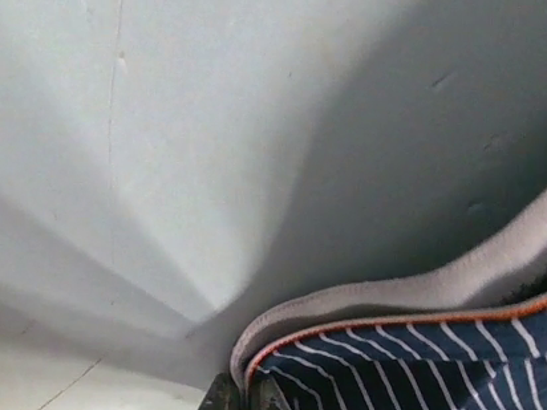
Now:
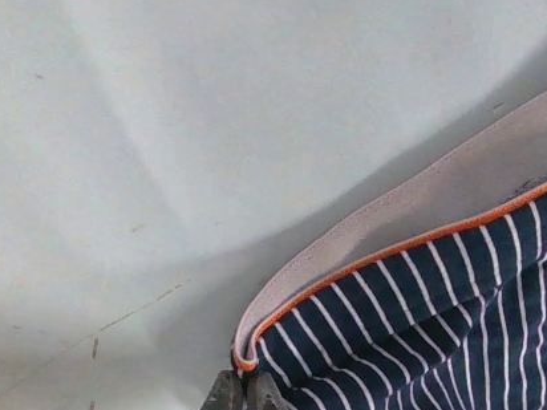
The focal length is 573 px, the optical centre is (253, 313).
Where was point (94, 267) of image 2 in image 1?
[2, 387]
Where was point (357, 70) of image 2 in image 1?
[221, 130]
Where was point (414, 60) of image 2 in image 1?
[300, 91]
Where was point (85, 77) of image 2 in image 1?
out of view
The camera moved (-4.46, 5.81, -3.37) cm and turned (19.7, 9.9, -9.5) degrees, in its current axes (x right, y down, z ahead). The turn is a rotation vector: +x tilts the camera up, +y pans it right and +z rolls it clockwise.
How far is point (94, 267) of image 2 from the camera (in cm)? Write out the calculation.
Match in image 1: (2, 387)
Lens distortion: small
With the camera's turn undone = (2, 387) rotated by (-19.7, -9.9, 9.5) degrees = (-193, 562)
Disparity in y = 562 - 267 = 295 px
Pixels from centre = 562 - 313 = 249 px
Depth = (focal length · move down - pixels from centre · move ahead) / disparity = (573 · 5.81 - 249 · (-3.37)) / 295 = (3329.13 - (-839.13)) / 295 = 4168.26 / 295 = 14.1 cm
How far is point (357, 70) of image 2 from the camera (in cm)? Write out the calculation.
Match in image 1: (221, 130)
Lens distortion: small
With the camera's turn undone = (221, 130) rotated by (-19.7, -9.9, 9.5) degrees = (137, 320)
Disparity in y = 320 - 70 = 250 px
Pixels from centre = 320 - 313 = 7 px
Depth = (focal length · move down - pixels from centre · move ahead) / disparity = (573 · 5.81 - 7 · (-3.37)) / 250 = (3329.13 - (-23.59)) / 250 = 3352.72 / 250 = 13.4 cm
